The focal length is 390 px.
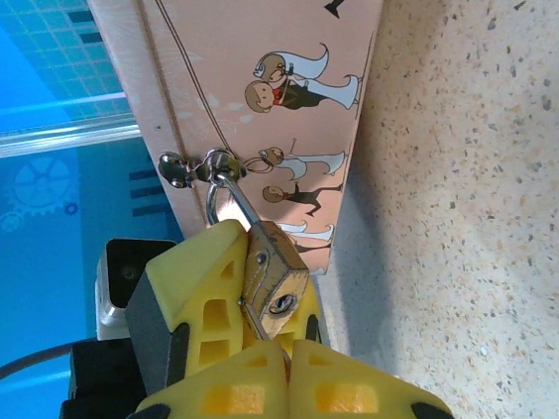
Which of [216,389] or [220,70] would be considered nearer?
[216,389]

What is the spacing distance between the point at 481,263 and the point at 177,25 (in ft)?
0.459

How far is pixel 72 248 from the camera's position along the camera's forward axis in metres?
0.798

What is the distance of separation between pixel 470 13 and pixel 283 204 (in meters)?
0.109

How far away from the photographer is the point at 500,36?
123 millimetres

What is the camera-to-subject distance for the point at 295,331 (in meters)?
0.139

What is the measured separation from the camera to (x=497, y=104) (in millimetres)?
129

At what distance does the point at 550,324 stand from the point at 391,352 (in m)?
0.164

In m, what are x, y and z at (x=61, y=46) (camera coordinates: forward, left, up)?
(0.690, 0.384, 0.288)

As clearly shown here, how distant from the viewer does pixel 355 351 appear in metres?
0.375

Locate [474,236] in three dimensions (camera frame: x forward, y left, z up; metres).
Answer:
(0.154, -0.078, -0.011)

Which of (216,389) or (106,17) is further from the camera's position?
(106,17)

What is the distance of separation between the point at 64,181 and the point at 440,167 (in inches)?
34.34

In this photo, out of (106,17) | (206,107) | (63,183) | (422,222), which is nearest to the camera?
(106,17)

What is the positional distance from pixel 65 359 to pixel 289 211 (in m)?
0.708

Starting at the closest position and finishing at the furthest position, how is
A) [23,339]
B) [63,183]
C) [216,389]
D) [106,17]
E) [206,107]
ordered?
[216,389] < [106,17] < [206,107] < [23,339] < [63,183]

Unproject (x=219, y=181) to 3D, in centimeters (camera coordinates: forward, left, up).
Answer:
(16.2, 2.5, 1.1)

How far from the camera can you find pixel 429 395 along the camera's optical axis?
6.5 cm

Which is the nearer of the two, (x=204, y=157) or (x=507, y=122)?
(x=507, y=122)

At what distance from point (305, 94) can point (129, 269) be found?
0.126m

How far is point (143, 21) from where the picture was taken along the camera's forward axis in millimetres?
117

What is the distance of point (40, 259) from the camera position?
78.6cm

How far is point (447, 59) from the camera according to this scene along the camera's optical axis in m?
0.152
